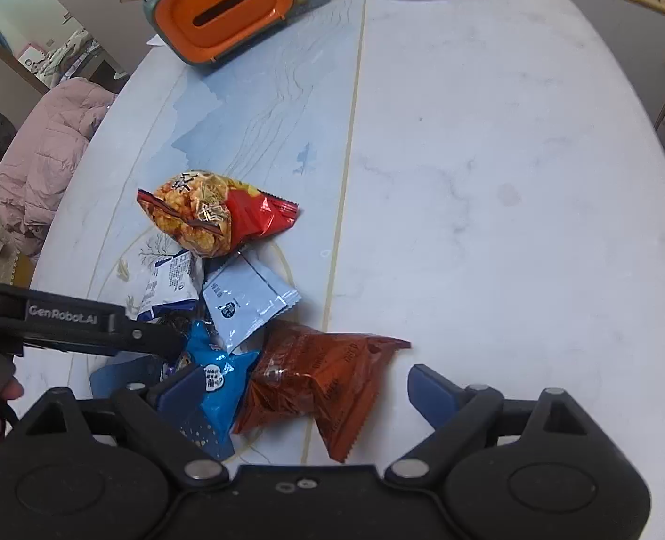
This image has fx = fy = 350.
So how much further back is the round white marble-patterned table at x=480, y=164 than the point at x=320, y=381, then?
Answer:
Roughly 8 centimeters.
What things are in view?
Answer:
Several snack packets lie on a marble-patterned table, with an orange and green object at the far end, a puffy jacket to the left, and black gripper parts in front.
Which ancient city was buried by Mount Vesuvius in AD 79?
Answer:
Pompeii was buried when Mount Vesuvius erupted in AD 79, as was nearby Herculaneum.
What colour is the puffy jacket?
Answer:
The puffy jacket is pink.
Checking: how far is point x=91, y=409 from my camera right now?
Answer:
Roughly 7 centimeters.
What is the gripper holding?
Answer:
The gripper in front doesn't seem to be holding anything, though its open jaws are around a pile of snack packets.
